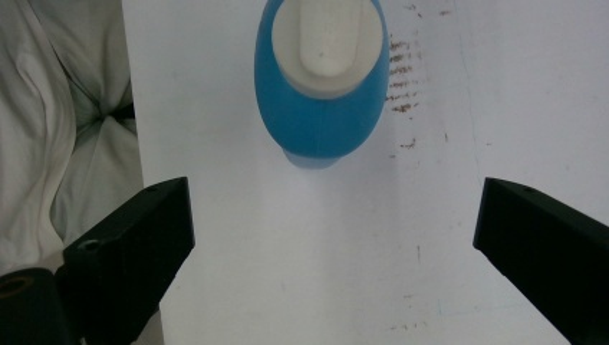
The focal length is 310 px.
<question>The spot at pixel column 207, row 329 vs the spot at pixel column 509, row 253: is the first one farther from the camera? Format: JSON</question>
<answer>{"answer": true}</answer>
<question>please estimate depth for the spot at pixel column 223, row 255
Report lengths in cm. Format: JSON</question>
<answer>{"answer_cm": 28}</answer>
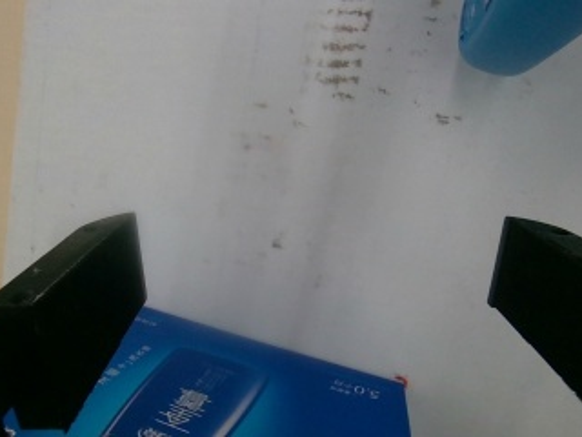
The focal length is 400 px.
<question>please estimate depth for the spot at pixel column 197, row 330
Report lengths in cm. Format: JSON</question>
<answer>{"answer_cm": 30}</answer>
